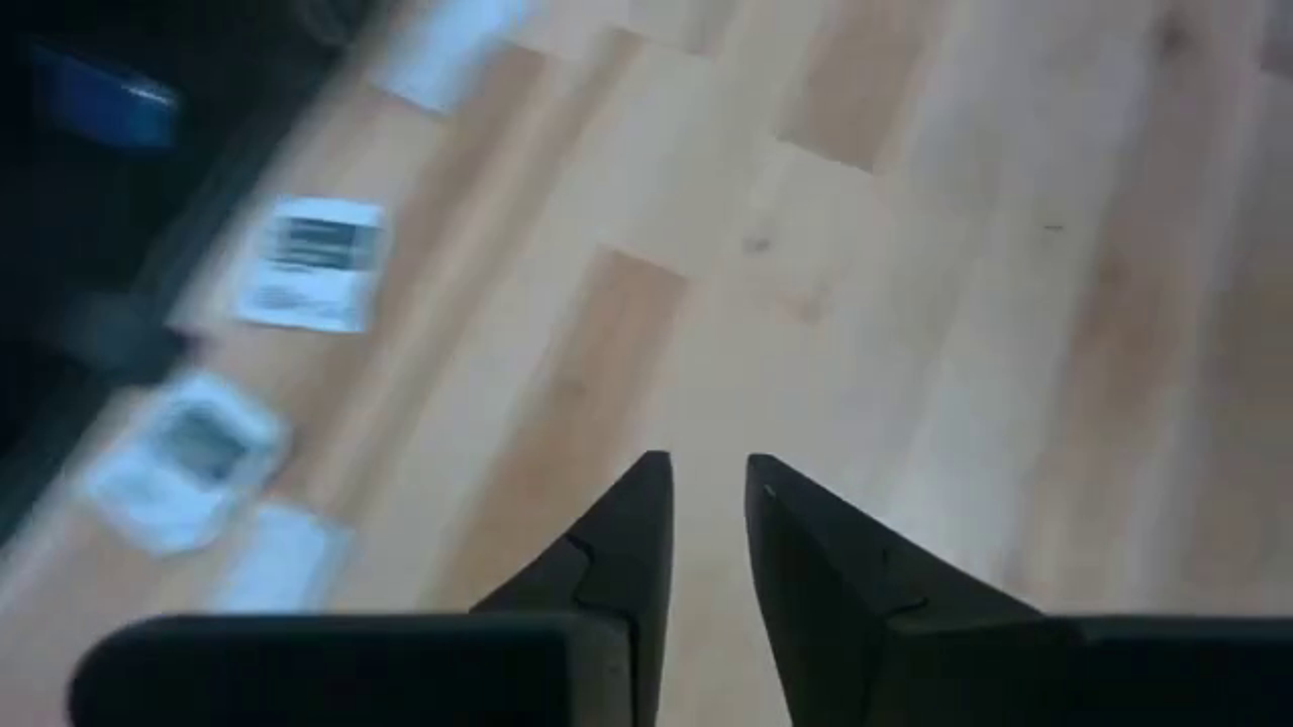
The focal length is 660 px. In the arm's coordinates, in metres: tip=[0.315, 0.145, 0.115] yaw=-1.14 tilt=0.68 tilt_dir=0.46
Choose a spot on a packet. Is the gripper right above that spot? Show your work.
Packet: at (314, 263)
Spot straight below the gripper: (692, 535)
Gap right in the picture ≈ -0.149 m
Gap up in the picture ≈ 0.106 m
Picture right, in the arm's axes = (cos(yaw), sin(yaw)) = (cos(-1.14), sin(-1.14)) = (0.418, -0.909)
Picture up, in the arm's axes = (-sin(yaw), cos(yaw)) = (0.909, 0.418)
Move = gap right * picture right + gap up * picture up = -0.149 * (0.418, -0.909) + 0.106 * (0.909, 0.418) = (0.034, 0.180) m
Goal = tip + move = (0.315, 0.145) + (0.034, 0.180) = (0.349, 0.325) m
Length of the move = sqrt(0.034^2 + 0.180^2) = 0.183 m
Lined up (within 0.02 m)? 0.183 >= 0.02, so no
